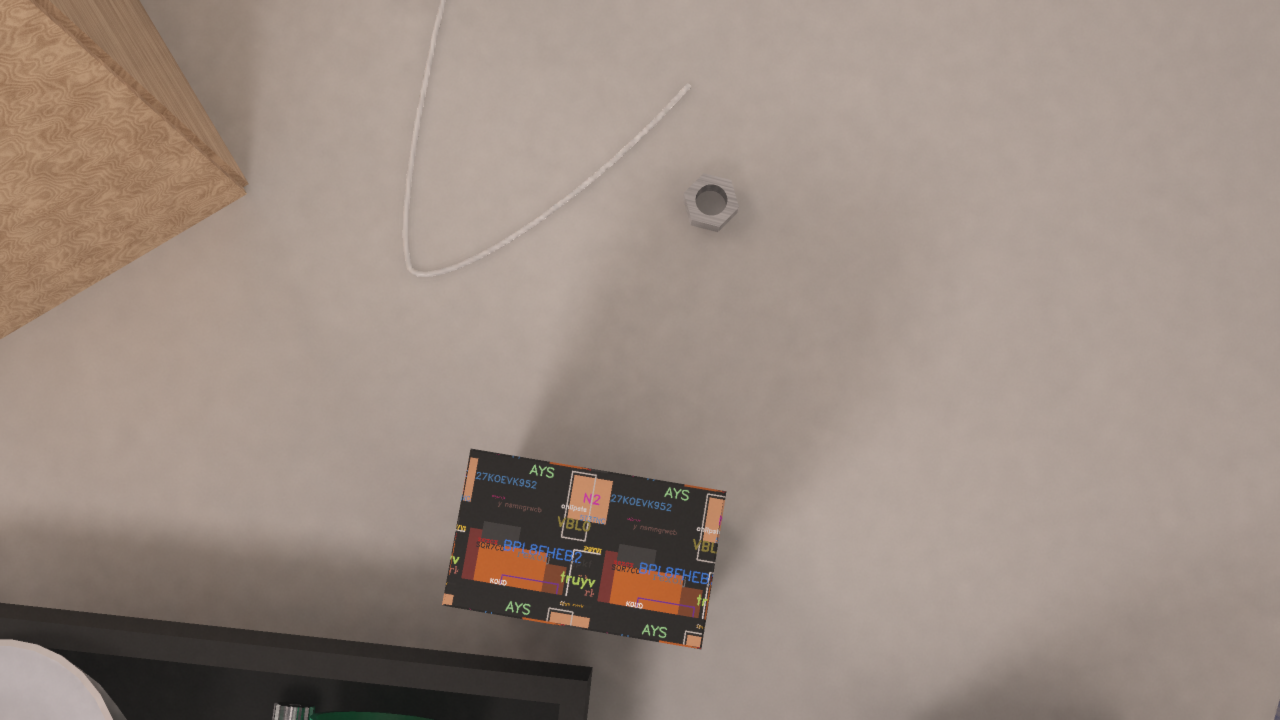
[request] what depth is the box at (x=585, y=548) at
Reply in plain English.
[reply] Depth: 55.8 centimeters.
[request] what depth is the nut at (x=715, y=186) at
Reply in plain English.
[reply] Depth: 74.7 centimeters.
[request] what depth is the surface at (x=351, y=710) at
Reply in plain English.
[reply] Depth: 72.0 centimeters.
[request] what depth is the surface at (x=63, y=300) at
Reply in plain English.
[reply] Depth: 74.8 centimeters.
